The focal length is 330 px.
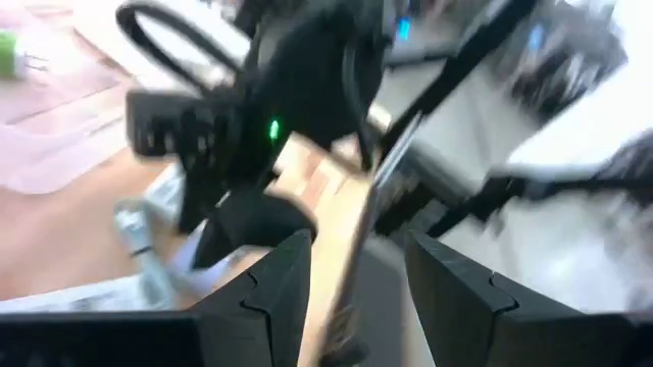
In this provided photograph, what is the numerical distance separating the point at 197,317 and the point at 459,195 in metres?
0.711

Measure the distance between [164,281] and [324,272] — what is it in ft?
0.584

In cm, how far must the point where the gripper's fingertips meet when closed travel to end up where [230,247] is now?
13.5

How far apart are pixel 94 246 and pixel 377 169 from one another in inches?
17.39

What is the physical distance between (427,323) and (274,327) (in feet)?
0.150

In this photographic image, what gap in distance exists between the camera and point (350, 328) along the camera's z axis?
30.8 cm

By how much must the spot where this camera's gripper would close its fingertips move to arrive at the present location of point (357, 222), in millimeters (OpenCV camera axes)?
(31, 35, 379)

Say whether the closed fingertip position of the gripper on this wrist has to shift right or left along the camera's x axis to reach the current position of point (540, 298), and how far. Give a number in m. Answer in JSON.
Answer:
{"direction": "right", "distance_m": 0.030}

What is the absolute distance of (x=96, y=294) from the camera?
0.860ft

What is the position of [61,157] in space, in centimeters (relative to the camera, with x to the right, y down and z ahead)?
(-26.4, -2.8, 32.2)

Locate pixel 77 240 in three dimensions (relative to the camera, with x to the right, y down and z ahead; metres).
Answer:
(-0.220, 0.047, 0.285)

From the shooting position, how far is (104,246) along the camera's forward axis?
0.294 meters

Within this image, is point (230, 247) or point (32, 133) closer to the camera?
point (230, 247)

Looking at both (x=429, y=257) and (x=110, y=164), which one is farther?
(x=110, y=164)

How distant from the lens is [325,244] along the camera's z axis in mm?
430

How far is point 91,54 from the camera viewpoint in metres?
0.418

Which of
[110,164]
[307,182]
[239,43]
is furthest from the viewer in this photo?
[239,43]

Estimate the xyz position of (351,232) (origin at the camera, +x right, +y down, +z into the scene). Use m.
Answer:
(0.031, 0.066, 0.467)

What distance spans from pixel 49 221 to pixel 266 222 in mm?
207

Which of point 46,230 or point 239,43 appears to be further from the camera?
point 239,43

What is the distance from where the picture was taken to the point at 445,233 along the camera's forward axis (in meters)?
0.742

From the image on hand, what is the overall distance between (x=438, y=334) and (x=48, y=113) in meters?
0.429

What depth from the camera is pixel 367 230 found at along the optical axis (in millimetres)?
489

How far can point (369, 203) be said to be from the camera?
53.7 centimetres

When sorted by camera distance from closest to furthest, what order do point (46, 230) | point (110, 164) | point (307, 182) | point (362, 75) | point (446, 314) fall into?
point (446, 314)
point (362, 75)
point (46, 230)
point (110, 164)
point (307, 182)

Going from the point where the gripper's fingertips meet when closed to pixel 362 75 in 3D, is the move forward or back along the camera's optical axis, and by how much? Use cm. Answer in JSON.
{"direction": "forward", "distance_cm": 9.4}

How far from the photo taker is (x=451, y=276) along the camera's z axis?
73mm
